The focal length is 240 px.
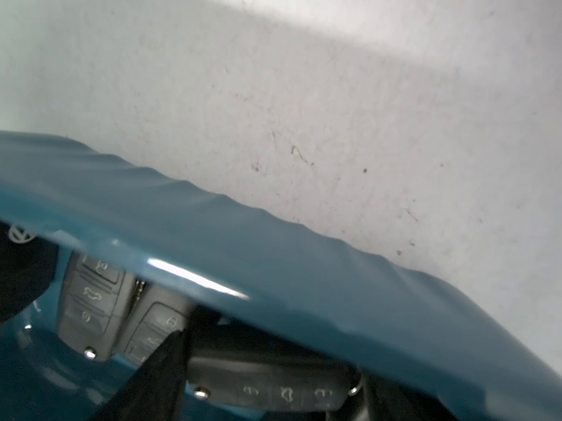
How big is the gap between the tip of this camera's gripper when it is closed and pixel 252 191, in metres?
0.059

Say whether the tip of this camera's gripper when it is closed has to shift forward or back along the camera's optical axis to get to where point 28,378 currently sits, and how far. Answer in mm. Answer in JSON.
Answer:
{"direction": "forward", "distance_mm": 33}

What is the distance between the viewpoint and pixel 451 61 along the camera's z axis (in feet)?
0.253

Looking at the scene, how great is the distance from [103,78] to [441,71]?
0.415ft

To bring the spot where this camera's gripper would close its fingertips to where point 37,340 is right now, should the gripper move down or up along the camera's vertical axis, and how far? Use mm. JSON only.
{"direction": "down", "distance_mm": 19}

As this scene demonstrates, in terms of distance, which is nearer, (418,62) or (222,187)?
(418,62)

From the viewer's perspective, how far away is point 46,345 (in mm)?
133

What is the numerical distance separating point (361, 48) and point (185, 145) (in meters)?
0.074

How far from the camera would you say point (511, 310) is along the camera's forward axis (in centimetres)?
9.5

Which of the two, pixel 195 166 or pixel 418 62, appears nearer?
pixel 418 62

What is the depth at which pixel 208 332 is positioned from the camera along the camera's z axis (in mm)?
87

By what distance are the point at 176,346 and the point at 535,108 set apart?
136 millimetres

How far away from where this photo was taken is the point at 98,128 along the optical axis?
100 mm

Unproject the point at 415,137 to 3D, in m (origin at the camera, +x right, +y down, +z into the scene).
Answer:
(0.047, -0.024, 0.084)

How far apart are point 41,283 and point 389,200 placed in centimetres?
15.7

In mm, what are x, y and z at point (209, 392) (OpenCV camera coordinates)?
(-25, 60, 82)

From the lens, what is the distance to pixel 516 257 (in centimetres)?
9.0

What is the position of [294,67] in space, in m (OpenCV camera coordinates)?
(0.005, -0.047, 0.084)

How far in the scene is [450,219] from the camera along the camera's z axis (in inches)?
3.53

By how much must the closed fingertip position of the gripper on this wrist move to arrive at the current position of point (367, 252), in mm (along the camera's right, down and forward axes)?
(37, -35, 2)

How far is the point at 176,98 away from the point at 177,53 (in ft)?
0.049

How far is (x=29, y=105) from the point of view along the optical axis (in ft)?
0.336

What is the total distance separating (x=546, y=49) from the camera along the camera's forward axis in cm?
7.3

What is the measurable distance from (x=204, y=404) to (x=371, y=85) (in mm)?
117
